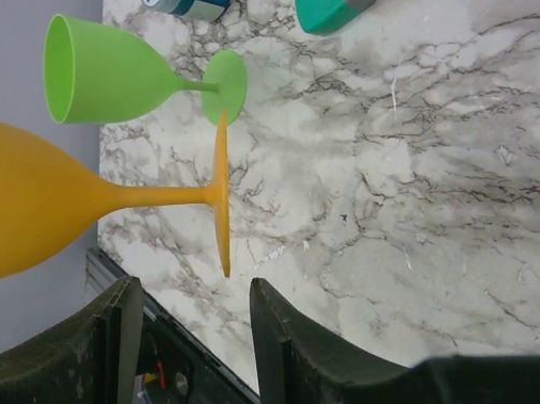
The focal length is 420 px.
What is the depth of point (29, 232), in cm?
17.1
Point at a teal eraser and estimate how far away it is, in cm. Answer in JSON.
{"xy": [329, 0], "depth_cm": 28.6}
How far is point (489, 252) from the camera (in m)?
0.241
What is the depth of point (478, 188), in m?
0.242
